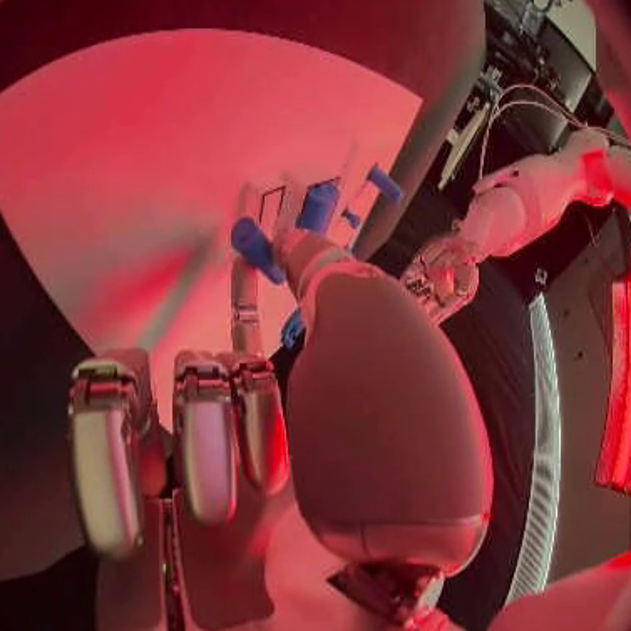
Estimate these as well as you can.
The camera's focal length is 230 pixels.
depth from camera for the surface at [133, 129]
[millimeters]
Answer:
56 mm
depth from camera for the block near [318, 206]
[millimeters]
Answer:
150 mm
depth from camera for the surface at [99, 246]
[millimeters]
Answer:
67 mm
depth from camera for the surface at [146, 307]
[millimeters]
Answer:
110 mm
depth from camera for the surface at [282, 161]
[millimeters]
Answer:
134 mm
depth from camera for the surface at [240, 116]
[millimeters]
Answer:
91 mm
